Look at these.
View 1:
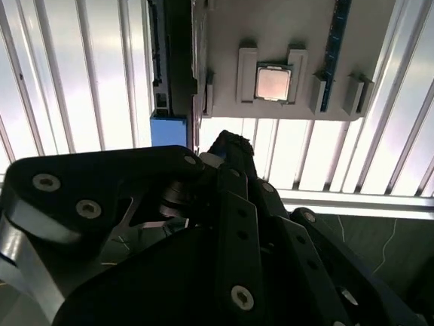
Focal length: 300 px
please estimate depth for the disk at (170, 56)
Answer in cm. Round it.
15 cm.

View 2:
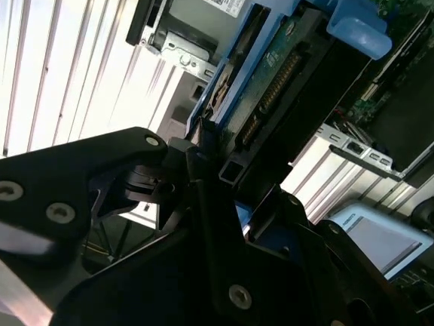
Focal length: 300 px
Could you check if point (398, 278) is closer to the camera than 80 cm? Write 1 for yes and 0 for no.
0

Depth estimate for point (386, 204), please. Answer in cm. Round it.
59 cm.

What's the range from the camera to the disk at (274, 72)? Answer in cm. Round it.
11 cm.

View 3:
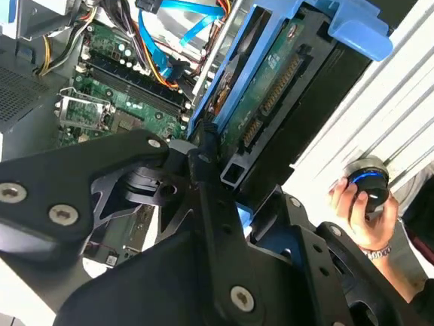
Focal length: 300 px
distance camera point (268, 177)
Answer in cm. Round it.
12 cm.

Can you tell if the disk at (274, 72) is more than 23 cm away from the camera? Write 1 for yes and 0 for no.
0

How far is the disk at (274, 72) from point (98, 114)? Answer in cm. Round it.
40 cm.

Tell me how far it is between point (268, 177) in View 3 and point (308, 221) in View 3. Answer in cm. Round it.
2 cm.

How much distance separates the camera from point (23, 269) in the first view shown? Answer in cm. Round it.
7 cm.

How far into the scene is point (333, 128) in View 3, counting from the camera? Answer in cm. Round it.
47 cm.

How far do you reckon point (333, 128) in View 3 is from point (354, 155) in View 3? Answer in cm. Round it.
6 cm.

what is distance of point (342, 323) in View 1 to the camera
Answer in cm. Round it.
7 cm.

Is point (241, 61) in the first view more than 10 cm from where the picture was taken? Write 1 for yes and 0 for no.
1

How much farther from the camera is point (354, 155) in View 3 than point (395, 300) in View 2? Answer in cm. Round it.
40 cm.

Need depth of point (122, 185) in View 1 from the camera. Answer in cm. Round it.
9 cm.

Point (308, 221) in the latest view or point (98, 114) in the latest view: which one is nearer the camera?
Point (308, 221) in the latest view.

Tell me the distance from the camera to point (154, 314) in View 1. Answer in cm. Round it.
6 cm.

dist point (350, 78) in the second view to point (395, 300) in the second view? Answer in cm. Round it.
7 cm.

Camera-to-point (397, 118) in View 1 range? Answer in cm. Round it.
33 cm.

